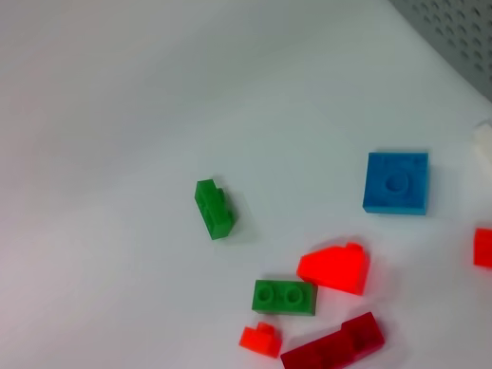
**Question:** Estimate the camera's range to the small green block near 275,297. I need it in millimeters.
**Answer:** 294 mm

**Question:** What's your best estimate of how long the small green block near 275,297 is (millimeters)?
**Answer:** 32 mm

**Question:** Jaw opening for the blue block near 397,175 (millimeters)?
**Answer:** 32 mm

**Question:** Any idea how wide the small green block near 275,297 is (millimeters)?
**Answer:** 16 mm

